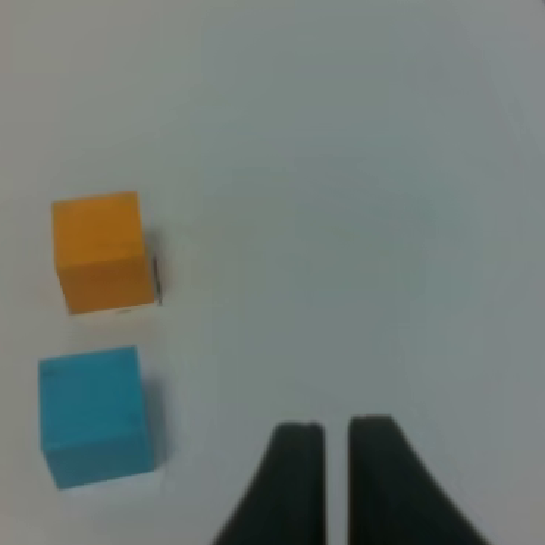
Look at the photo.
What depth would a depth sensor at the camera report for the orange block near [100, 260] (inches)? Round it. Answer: 16
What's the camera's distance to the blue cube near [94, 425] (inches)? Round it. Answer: 14
